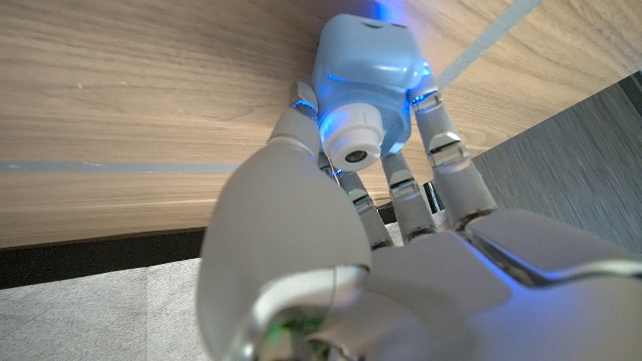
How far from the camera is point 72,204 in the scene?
24.9cm

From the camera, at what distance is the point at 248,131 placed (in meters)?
0.19

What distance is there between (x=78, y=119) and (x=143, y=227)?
270 mm

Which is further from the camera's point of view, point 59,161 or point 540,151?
point 540,151

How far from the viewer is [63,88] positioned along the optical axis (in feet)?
0.41

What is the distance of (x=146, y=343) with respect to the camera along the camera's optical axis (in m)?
0.32

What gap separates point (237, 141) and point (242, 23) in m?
0.10

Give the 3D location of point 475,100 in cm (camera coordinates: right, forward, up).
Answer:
(15.0, 21.7, 8.1)

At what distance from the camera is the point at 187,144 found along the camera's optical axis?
19.3 centimetres

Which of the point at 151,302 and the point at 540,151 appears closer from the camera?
the point at 151,302

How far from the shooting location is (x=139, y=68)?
0.12 meters

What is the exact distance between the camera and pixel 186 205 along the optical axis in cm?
31.6

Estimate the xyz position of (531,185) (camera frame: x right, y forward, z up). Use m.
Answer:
(1.169, 1.243, 0.034)

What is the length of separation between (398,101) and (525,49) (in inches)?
5.49

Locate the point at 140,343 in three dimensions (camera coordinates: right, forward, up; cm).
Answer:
(-26.1, 32.0, -20.1)

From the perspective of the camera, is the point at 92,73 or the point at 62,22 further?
the point at 92,73

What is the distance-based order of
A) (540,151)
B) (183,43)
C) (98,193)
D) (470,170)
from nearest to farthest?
(470,170), (183,43), (98,193), (540,151)

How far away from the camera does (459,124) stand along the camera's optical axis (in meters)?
0.26

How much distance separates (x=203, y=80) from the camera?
13.9 cm

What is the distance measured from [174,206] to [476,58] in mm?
367

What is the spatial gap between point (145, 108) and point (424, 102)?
0.572 feet

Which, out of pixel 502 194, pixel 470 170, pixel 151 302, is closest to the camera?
pixel 470 170

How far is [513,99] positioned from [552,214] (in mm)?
1395
